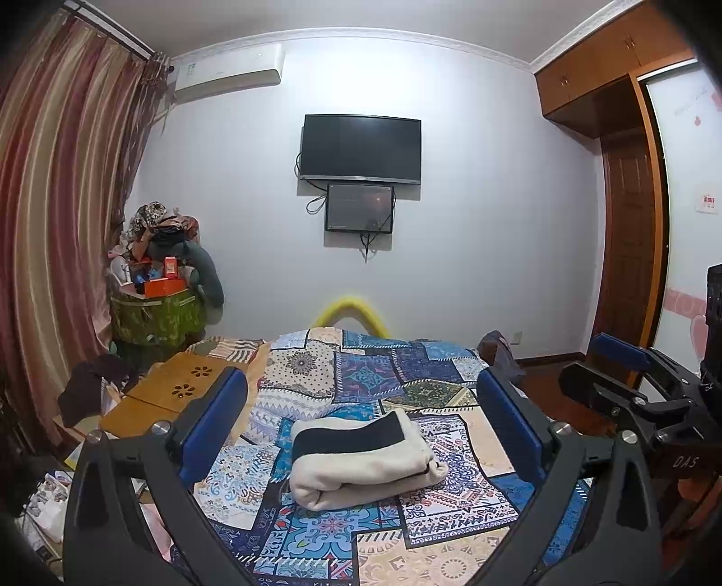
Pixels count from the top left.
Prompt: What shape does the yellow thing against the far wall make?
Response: It makes a rounded arch.

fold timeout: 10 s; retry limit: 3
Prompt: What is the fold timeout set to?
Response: 10 s

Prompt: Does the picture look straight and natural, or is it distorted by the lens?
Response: It has a wide-angle, fisheye look with curved lines and dark corners.

Prompt: More than 0.4 metres between the camera and the point @ column 176, row 392? (yes/no)
Response: yes

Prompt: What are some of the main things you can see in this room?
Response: Bed, curtain, wall screens, air conditioner, folded garment

